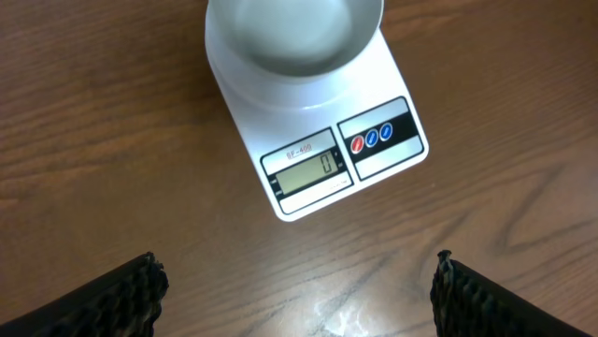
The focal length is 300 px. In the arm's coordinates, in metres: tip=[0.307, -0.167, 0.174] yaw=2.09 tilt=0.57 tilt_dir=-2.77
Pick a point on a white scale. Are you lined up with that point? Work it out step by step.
White scale: at (331, 130)
Spot straight below the gripper: (280, 226)
Error right in the image: about 0.041 m
Error up in the image: about 0.085 m
Image right, in the arm's axes = (cos(yaw), sin(yaw)) = (cos(2.09), sin(2.09)) = (-0.496, 0.868)
Image up, in the arm's axes = (-sin(yaw), cos(yaw)) = (-0.868, -0.496)
Move = error right * image right + error up * image up = 0.041 * (-0.496, 0.868) + 0.085 * (-0.868, -0.496) = (-0.094, -0.007) m
Target = tip + move = (0.307, -0.167) + (-0.094, -0.007) = (0.213, -0.174) m
Length of the move = sqrt((-0.094)^2 + (-0.007)^2) = 0.094 m
Lined up (within 0.02 m)? 0.094 >= 0.02, so no
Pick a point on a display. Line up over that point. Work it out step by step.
Display: at (319, 167)
Spot straight below the gripper: (280, 226)
Error right in the image: about 0.031 m
Error up in the image: about 0.052 m
Image right, in the arm's axes = (cos(yaw), sin(yaw)) = (cos(2.09), sin(2.09)) = (-0.496, 0.868)
Image up, in the arm's axes = (-sin(yaw), cos(yaw)) = (-0.868, -0.496)
Move = error right * image right + error up * image up = 0.031 * (-0.496, 0.868) + 0.052 * (-0.868, -0.496) = (-0.061, 0.001) m
Target = tip + move = (0.307, -0.167) + (-0.061, 0.001) = (0.246, -0.166) m
Length of the move = sqrt((-0.061)^2 + 0.001^2) = 0.061 m
Lined up before the move (within 0.02 m)? 0.061 >= 0.02, so no
